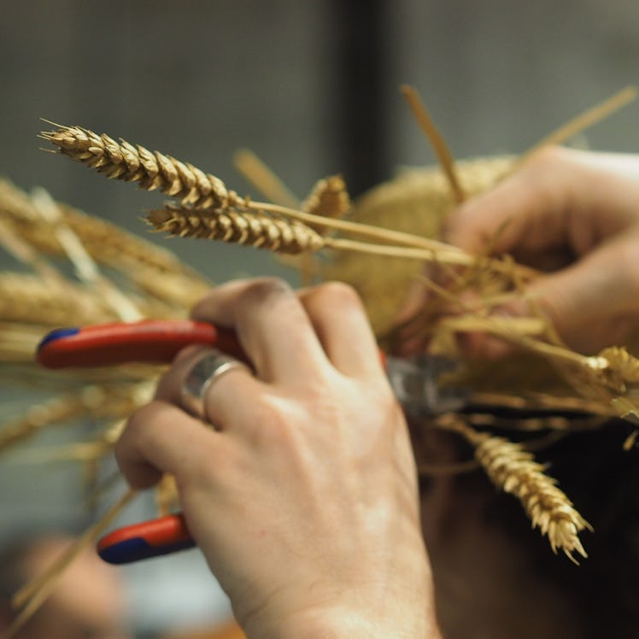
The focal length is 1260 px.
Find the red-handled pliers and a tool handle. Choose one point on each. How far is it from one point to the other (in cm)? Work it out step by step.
Red-handled pliers: pixel (162, 350), depth ≈ 46.3 cm
Tool handle: pixel (130, 343), depth ≈ 45.1 cm
Offset across the image ≈ 1.1 cm
Depth offset = 46.3 - 45.1 = 1.2 cm
Straight-line distance = √(offset across the image² + depth offset²) = √(1.1² + 1.2²) = 1.6 cm
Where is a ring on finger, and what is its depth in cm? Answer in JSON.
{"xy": [205, 379], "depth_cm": 43.9}
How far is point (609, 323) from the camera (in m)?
0.484
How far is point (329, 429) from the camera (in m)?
0.422
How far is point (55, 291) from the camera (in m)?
0.584
